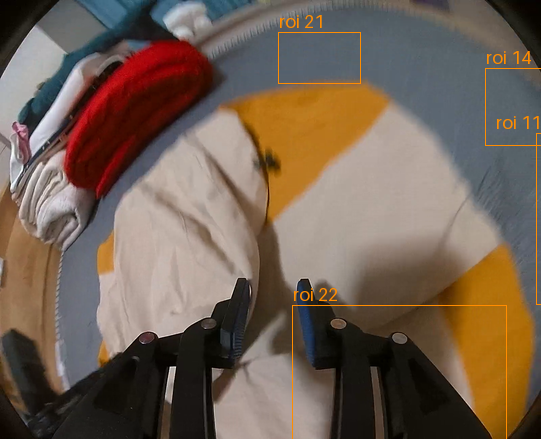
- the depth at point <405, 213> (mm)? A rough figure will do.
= 138
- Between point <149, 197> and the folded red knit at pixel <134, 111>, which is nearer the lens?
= point <149, 197>
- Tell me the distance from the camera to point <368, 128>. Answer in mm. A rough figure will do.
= 180
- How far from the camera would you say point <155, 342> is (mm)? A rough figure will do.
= 64
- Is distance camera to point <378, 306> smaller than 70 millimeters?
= No
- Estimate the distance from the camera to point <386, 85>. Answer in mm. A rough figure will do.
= 207
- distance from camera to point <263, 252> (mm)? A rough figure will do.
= 184
